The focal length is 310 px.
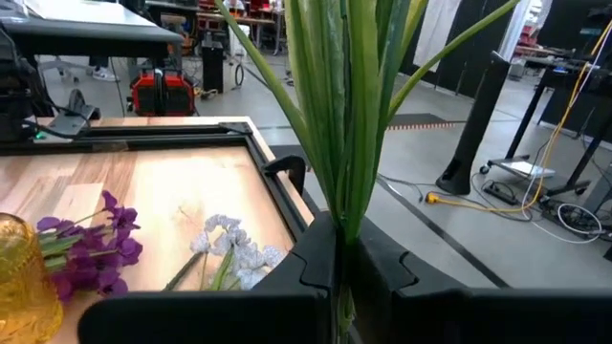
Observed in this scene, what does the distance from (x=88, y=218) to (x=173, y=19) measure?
3.598m

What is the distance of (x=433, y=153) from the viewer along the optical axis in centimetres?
341.8

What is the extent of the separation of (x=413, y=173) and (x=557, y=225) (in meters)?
1.151

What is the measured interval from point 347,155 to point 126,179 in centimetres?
47.9

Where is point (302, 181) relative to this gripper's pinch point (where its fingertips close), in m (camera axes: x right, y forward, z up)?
(-0.023, 0.446, 0.006)

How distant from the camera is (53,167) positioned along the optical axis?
1.510 ft

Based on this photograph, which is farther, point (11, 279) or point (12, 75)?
point (12, 75)

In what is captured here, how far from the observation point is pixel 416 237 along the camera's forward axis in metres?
2.012

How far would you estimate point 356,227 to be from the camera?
87 millimetres

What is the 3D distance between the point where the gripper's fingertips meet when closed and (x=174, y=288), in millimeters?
270

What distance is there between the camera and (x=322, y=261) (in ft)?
0.226

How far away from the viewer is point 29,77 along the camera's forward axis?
457mm

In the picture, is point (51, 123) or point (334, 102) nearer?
point (334, 102)

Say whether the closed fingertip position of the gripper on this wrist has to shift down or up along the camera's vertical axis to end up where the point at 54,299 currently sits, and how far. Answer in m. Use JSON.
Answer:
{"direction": "down", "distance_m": 0.082}

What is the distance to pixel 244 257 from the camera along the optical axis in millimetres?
313

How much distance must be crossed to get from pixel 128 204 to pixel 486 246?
2145 millimetres

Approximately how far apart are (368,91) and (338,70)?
1.0 cm

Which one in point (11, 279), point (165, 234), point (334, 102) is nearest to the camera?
point (334, 102)

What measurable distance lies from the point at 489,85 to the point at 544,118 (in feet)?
10.067

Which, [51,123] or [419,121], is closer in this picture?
[51,123]

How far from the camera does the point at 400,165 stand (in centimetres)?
302.3

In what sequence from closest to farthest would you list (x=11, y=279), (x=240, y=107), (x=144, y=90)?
(x=11, y=279) < (x=144, y=90) < (x=240, y=107)

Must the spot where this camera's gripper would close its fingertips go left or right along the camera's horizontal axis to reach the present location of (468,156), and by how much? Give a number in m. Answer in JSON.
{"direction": "right", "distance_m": 1.251}

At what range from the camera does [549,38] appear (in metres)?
2.577

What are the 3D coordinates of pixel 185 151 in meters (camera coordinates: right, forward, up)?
(-0.231, 0.576, 0.042)

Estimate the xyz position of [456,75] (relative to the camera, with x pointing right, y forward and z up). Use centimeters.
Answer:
(257.9, 540.5, 172.2)

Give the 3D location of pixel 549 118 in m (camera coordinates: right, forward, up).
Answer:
(3.407, 4.354, 0.782)
